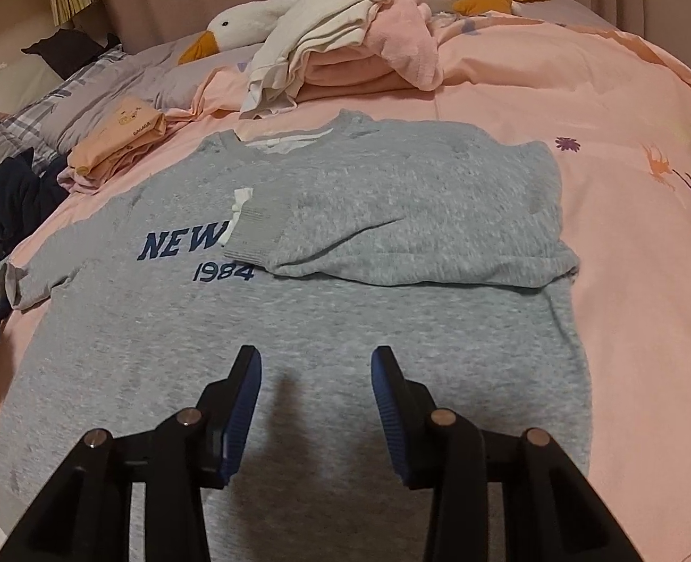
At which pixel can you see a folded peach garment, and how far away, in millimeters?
(120, 143), 383 millimeters

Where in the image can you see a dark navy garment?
(14, 196)

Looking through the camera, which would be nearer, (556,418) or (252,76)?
(556,418)

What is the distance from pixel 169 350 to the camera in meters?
0.18

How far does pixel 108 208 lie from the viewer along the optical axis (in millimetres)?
334

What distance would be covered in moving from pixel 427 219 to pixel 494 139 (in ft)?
0.44

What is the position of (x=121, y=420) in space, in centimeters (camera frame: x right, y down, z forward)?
(-13.1, 8.5, 14.7)

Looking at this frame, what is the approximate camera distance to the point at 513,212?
190 millimetres

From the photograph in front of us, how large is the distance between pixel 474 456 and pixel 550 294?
0.399 feet

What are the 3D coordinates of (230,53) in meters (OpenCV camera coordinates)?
(-0.240, -0.497, 0.554)

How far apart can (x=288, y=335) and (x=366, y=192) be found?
0.12 m

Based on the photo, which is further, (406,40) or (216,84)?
(216,84)

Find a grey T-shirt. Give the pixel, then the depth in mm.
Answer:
[318, 340], 167 mm

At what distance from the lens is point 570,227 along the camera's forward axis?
183 millimetres

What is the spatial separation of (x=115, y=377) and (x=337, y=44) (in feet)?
1.25

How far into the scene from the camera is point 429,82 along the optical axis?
0.32m

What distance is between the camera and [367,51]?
0.31 meters

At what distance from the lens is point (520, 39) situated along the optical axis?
32.2 cm

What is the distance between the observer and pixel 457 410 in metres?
0.13

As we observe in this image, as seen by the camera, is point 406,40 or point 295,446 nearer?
point 295,446

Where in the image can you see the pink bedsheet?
[637, 298]
